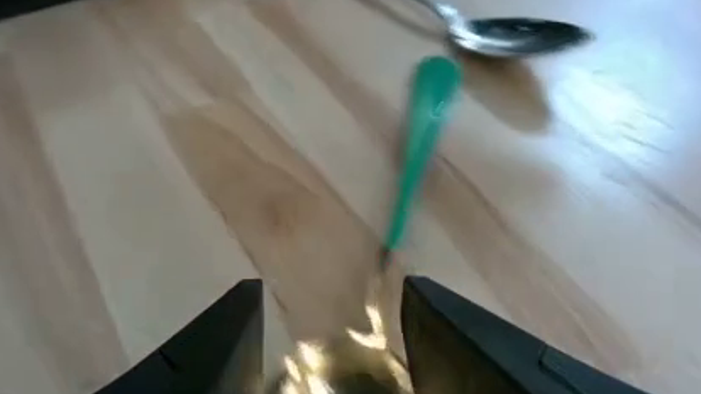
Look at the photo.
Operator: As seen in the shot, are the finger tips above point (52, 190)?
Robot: No.
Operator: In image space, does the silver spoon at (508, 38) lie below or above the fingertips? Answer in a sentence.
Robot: The silver spoon at (508, 38) appears above the fingertips in the 2D image.
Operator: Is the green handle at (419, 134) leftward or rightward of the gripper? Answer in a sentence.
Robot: Compared with the jaws, the green handle at (419, 134) is off to the right.
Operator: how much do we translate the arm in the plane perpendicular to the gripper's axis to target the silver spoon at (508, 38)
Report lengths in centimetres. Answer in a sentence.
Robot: For a straight-on approach to the silver spoon at (508, 38), shift the end effector 8.1 centimetres right and 4.5 centimetres up.
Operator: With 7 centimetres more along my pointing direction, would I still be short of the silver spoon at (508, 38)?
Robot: yes
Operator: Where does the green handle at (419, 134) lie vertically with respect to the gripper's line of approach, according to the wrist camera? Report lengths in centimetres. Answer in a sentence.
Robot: In the gripper's frame, the green handle at (419, 134) sits relative to its pointing line, up or down, at 1.1 centimetres up.
